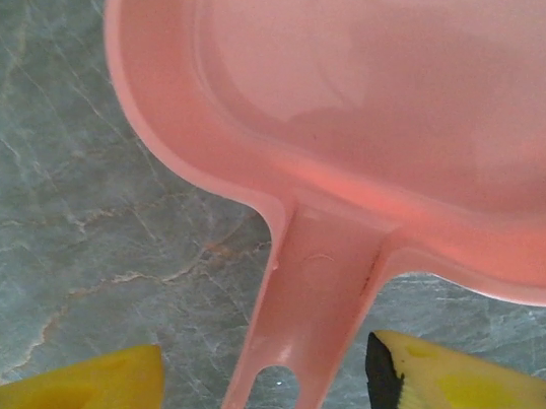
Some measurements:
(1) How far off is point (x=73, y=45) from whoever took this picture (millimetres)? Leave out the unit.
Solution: 129
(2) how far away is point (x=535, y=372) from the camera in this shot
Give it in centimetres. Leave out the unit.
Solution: 12.4
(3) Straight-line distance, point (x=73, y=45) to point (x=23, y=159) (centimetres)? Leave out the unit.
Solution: 5.1
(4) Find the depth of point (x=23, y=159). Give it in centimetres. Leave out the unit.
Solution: 15.0
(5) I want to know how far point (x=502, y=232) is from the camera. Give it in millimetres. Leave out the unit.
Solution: 113
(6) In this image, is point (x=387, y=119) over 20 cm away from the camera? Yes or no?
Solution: no
